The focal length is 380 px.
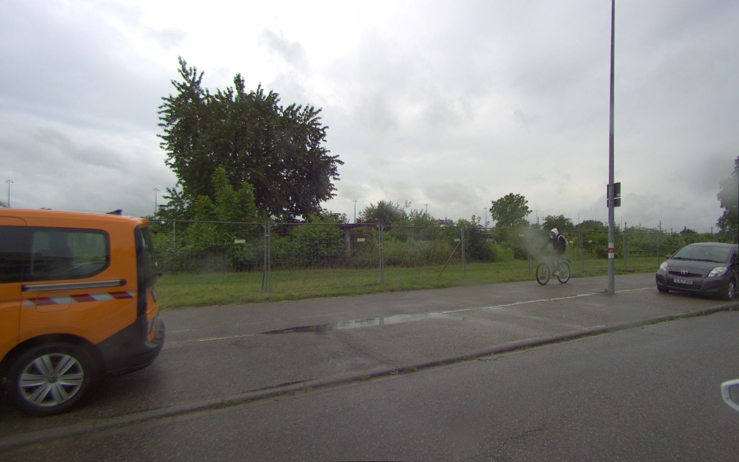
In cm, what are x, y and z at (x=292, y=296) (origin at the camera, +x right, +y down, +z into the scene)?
(-196, 148, 928)

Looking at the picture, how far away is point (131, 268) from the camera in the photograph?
366 cm

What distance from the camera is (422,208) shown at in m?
28.7

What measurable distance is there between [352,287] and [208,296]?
363 cm

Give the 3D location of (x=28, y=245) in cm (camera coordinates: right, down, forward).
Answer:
(-298, 10, 328)

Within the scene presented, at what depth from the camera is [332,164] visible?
27.7 meters

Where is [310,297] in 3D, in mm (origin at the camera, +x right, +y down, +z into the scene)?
(-1553, 1520, 9500)

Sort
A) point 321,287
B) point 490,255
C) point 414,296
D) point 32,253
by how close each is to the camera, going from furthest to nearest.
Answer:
point 490,255, point 321,287, point 414,296, point 32,253

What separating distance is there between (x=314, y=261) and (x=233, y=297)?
9.62 meters

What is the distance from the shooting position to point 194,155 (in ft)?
75.4

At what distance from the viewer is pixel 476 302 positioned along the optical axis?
28.3 feet

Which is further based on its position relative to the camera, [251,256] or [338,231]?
[338,231]

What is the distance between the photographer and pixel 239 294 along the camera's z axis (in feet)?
29.3

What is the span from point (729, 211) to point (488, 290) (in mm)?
74605

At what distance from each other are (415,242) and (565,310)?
14155 mm

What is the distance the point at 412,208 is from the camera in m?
28.0

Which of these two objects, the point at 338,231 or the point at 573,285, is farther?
the point at 338,231

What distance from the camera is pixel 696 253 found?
11.0 m

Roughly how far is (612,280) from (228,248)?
1504 cm

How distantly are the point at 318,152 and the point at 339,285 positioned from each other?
18908 millimetres

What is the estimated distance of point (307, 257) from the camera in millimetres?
18443

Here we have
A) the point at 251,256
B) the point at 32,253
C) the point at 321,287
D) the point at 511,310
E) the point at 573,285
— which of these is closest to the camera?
the point at 32,253

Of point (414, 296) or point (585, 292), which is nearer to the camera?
point (414, 296)
